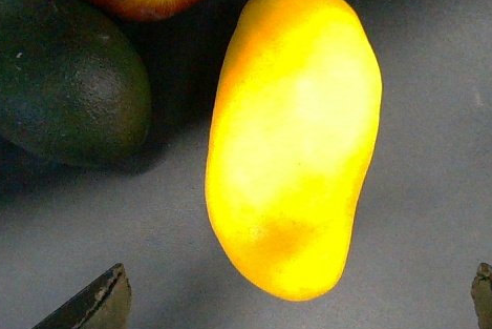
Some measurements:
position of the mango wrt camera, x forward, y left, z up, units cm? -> (13.5, -1.1, 1.5)
